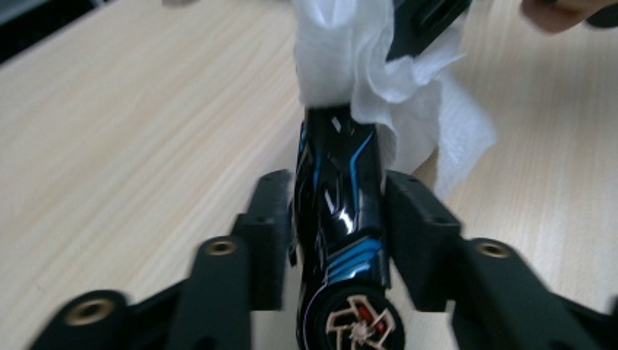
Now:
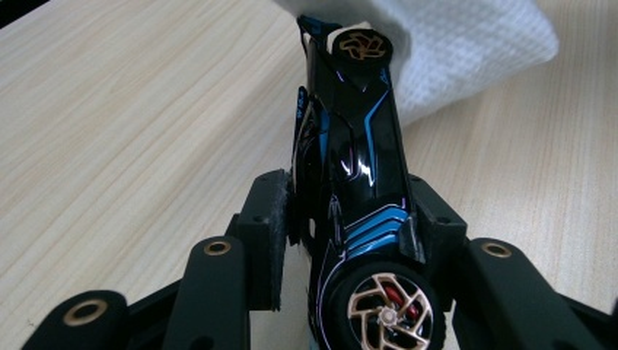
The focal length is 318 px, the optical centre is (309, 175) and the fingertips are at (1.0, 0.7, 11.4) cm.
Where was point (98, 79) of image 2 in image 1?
[125, 94]
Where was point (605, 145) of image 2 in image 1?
[578, 160]
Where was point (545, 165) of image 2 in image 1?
[524, 177]
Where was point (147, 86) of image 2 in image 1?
[170, 101]
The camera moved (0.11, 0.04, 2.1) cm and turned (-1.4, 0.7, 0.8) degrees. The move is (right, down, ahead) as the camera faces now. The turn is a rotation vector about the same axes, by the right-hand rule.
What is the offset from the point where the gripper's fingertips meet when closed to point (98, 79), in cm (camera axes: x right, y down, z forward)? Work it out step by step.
Match in image 1: (125, 94)
Lens distortion: small
With the camera's turn undone = (125, 94) rotated by (1.4, -0.7, -0.8) degrees = (117, 88)
Disparity in x = 117 - 98 = 19 px
Pixels from centre = 117 - 309 = -192 px
Depth = (focal length × move right - pixels from centre × move ahead) / disparity = (318 × 0.11 - (-192) × 2.1) / 19 = (34.98 - (-403.2)) / 19 = 438.18 / 19 = 23.1 cm
Right of the camera ≈ -15.5 cm
Down from the camera ≈ -7.1 cm
Offset = (right, down, depth) - fingertips = (-15.5, -7.1, 23.1) - (1.0, 0.7, 11.4) = (-16.5, -7.8, 11.7) cm
Between the fingers? no
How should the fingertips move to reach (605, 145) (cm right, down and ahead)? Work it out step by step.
Match in image 1: (578, 160)
Lens distortion: small
With the camera's turn undone = (578, 160) rotated by (1.4, -0.7, -0.8) degrees = (572, 149)
Disparity in x = 572 - 605 = -33 px
Pixels from centre = 572 - 309 = 263 px
Depth = (focal length × move right - pixels from centre × move ahead) / disparity = (318 × 0.11 - 263 × 2.1) / (-33) = (34.98 - 552.3) / (-33) = -517.32 / (-33) = 15.7 cm
Right of the camera ≈ 14.8 cm
Down from the camera ≈ -1.5 cm
Offset = (right, down, depth) - fingertips = (14.8, -1.5, 15.7) - (1.0, 0.7, 11.4) = (13.8, -2.2, 4.3) cm
Between the fingers? no
